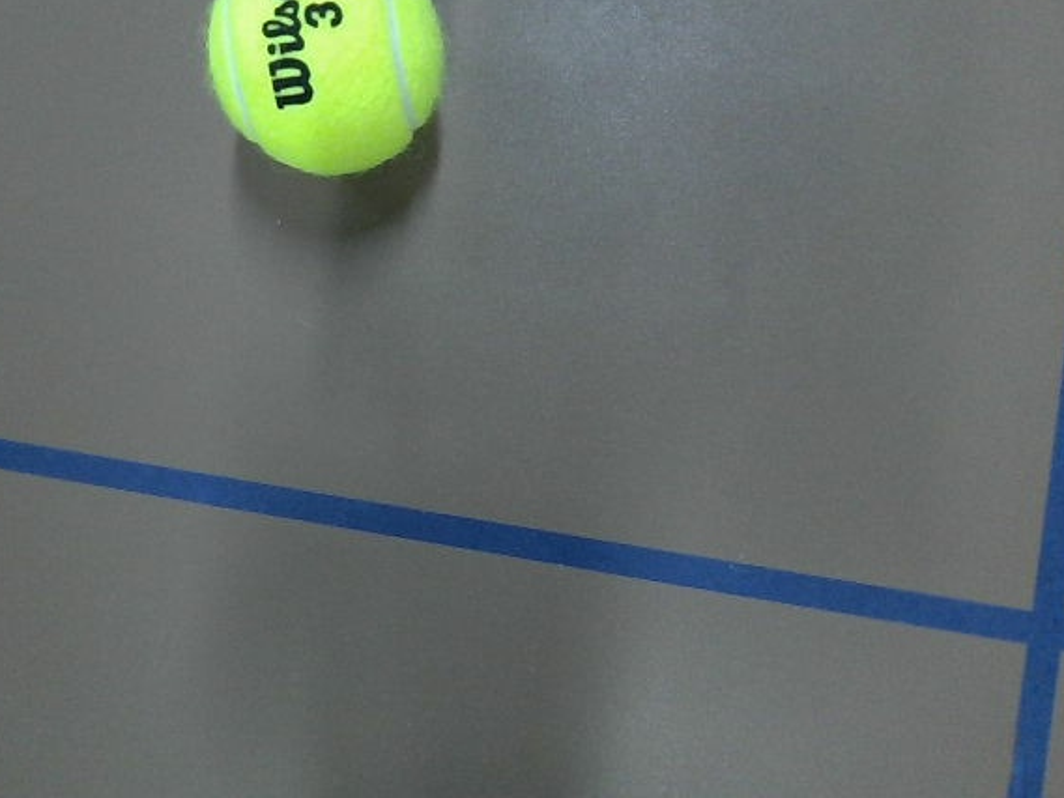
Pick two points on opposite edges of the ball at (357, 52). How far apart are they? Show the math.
Real size ≈ 6.6 cm
Edges: (208, 52), (442, 52)
Apparent size = 442 - 208 = 234 px
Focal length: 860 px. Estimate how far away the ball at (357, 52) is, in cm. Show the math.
Distance = focal length × real size / apparent size = 860 × 6.6 / 234 = 24.3 cm
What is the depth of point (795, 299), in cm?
27.6
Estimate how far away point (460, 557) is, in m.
0.281
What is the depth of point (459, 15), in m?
0.291
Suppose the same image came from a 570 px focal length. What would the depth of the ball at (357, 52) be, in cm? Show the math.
Distance = focal length × real size / apparent size = 570 × 6.6 / 234 = 16.1 cm
